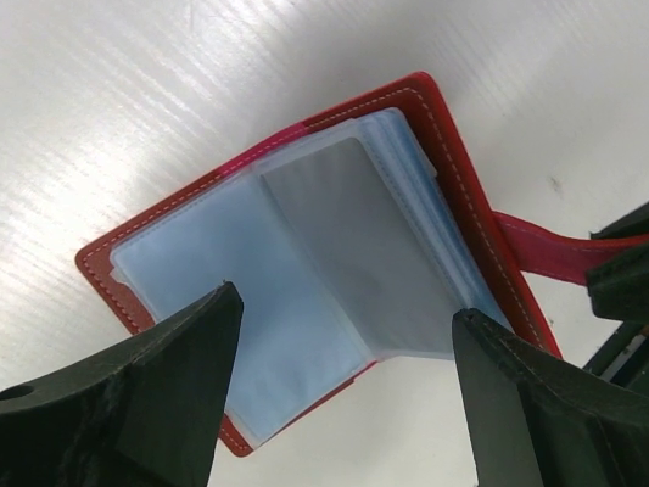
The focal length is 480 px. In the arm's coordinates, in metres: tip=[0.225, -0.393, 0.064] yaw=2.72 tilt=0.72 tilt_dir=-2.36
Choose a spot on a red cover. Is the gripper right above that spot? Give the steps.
Red cover: at (415, 95)
Spot straight below the gripper: (321, 291)
Gap right in the image ≈ 0.010 m
Gap up in the image ≈ 0.064 m
Image right, in the arm's axes = (cos(yaw), sin(yaw)) = (cos(2.72), sin(2.72)) = (-0.912, 0.409)
Image up, in the arm's axes = (-sin(yaw), cos(yaw)) = (-0.409, -0.912)
Move = gap right * image right + gap up * image up = 0.010 * (-0.912, 0.409) + 0.064 * (-0.409, -0.912) = (-0.035, -0.054) m
New position = tip + move = (0.225, -0.393) + (-0.035, -0.054) = (0.190, -0.447) m
Distance to move = sqrt((-0.035)^2 + (-0.054)^2) = 0.064 m
Lined up (within 0.02 m)? 0.064 >= 0.02, so no
